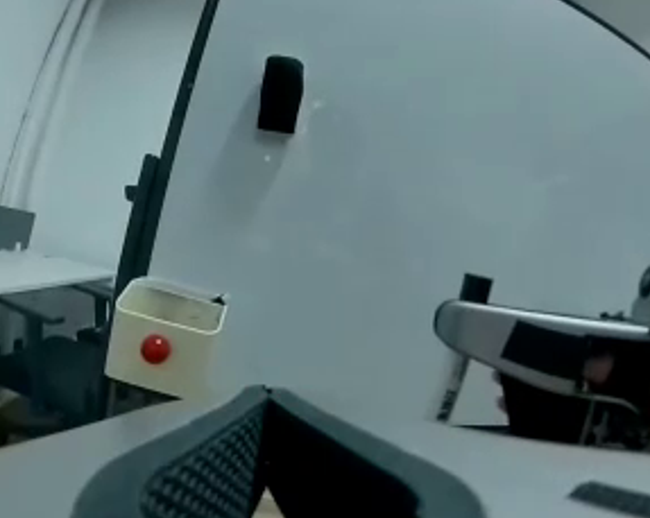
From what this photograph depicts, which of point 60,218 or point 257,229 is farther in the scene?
point 60,218

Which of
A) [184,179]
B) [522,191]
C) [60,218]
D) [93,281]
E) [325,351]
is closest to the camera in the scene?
[184,179]

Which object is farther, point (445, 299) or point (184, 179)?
point (445, 299)

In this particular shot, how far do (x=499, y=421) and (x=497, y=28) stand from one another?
27.02 inches

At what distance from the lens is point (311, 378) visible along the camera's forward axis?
1.540ft

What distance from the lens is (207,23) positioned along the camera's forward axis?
1.395 ft

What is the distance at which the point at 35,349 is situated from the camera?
875 millimetres

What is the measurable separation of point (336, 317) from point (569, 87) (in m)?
0.628

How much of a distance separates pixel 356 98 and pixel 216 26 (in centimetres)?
24.3

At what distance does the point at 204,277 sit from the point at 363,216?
9.19 inches

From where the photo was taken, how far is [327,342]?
1.552ft

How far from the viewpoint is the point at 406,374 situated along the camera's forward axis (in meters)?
0.500

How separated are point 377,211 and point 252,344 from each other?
0.828 feet

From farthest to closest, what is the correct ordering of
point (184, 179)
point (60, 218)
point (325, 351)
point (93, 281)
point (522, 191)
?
point (60, 218)
point (93, 281)
point (522, 191)
point (325, 351)
point (184, 179)

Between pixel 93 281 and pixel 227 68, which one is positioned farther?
pixel 93 281

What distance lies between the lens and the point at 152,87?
1.790 m

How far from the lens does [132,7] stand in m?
1.734

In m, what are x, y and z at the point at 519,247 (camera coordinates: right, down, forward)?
(0.318, -0.014, 0.538)

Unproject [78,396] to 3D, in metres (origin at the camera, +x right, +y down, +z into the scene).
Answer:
(-0.811, 0.496, 0.944)

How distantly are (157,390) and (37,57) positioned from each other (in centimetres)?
230.7

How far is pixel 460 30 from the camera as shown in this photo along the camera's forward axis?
51.3 cm

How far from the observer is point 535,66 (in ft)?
1.800

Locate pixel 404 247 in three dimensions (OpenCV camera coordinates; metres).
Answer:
(0.113, -0.015, 0.493)
